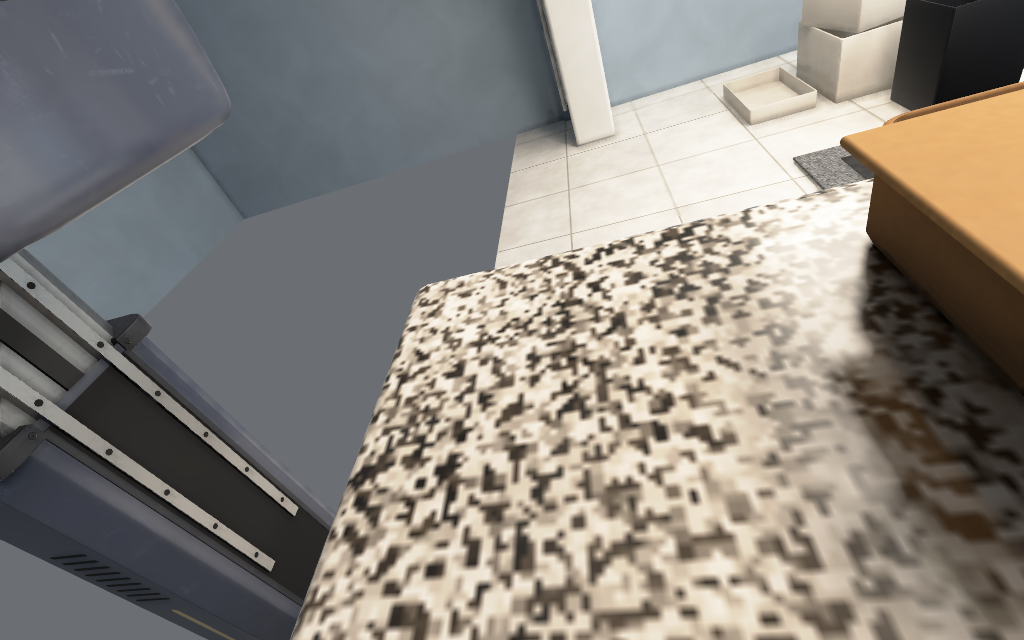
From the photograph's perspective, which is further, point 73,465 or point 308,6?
point 308,6

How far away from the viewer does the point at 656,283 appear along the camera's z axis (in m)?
0.225

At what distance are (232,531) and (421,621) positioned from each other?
0.410 metres

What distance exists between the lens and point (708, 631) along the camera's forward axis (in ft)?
0.388

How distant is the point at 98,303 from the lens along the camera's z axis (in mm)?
2780

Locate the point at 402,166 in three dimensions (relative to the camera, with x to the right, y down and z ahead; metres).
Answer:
(-0.832, -1.167, 3.606)

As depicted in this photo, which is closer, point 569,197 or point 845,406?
point 845,406

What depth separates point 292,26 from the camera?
3.048 metres

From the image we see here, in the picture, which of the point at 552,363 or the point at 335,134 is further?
the point at 335,134

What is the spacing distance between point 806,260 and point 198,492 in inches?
19.97

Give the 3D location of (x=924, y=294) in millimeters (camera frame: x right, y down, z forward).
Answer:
(148, -9, 170)

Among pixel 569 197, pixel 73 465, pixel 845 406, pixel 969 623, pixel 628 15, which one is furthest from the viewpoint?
pixel 628 15

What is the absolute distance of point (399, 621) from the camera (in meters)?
0.144

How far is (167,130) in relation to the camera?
25.2 cm

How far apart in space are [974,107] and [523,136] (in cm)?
339.6

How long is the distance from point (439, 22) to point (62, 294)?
320.3cm

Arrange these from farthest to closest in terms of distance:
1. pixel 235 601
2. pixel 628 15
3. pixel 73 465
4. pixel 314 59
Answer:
pixel 314 59
pixel 628 15
pixel 235 601
pixel 73 465

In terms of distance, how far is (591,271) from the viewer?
0.249 metres

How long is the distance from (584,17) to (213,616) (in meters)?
2.764

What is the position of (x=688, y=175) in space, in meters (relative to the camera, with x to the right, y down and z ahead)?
(0.809, -0.662, 2.174)

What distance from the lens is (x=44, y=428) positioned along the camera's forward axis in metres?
0.335

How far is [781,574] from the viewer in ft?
0.402

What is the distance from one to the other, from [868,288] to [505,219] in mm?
2309
